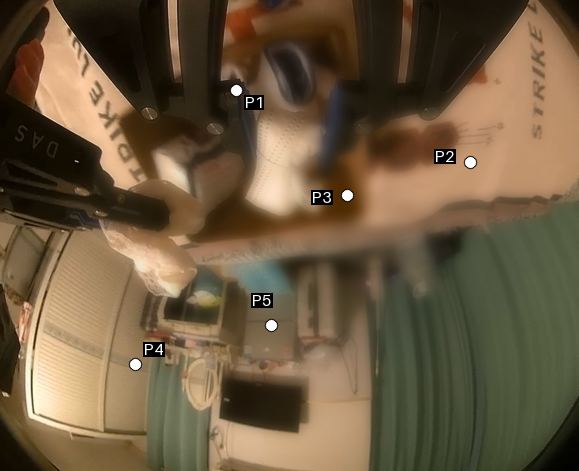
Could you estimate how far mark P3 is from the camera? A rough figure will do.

I'd say 25 centimetres.

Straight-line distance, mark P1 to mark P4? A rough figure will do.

Estimated: 270 centimetres.

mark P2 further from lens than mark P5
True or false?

false

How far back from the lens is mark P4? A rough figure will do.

It's roughly 160 centimetres from the lens.

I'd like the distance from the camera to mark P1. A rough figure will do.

Close to 6 centimetres.

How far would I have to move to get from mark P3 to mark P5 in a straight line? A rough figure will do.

That's roughly 150 centimetres.

